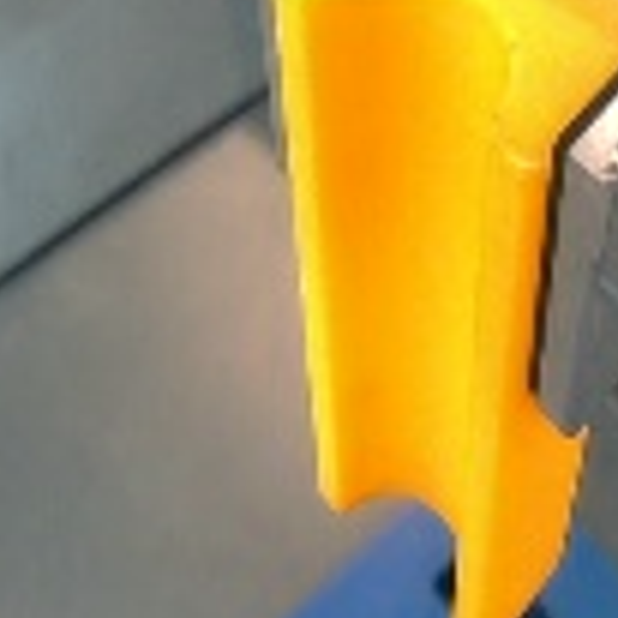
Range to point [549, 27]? 11.9 centimeters
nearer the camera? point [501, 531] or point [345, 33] point [345, 33]
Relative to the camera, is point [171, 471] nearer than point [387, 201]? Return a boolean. false
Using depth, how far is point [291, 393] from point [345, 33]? 34.5 centimeters
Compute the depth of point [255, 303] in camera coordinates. 50.9 centimeters
